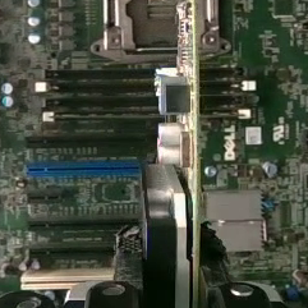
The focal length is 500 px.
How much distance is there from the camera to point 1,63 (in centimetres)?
36.2

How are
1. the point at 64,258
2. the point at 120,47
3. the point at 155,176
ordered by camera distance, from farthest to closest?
the point at 64,258 > the point at 120,47 > the point at 155,176

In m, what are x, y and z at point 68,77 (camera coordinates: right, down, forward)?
(-0.062, -0.056, 0.363)

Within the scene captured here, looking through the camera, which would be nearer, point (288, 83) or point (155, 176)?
point (155, 176)

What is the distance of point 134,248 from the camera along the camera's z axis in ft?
0.478

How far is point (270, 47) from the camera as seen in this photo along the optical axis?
371mm

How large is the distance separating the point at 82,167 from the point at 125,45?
0.312 feet

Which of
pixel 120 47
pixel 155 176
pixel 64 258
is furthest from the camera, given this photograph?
pixel 64 258

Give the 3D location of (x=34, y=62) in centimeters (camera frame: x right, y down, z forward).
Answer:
(-8.8, -6.8, 36.3)

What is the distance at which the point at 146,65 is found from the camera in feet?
1.200

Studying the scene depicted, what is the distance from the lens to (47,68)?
0.364 metres

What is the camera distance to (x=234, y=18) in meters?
0.367

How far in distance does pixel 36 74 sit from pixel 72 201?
0.097 m

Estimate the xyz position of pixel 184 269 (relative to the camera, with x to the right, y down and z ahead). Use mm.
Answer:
(8, 30, 136)

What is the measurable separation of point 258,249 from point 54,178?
0.529ft

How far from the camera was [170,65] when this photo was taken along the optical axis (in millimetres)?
365

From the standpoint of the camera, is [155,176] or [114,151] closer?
[155,176]

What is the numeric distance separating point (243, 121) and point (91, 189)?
124 mm

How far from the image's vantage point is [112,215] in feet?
1.250

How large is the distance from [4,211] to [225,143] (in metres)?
0.172

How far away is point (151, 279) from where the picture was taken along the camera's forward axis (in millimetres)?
136

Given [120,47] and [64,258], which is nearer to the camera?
[120,47]

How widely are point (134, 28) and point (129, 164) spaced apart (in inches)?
3.91
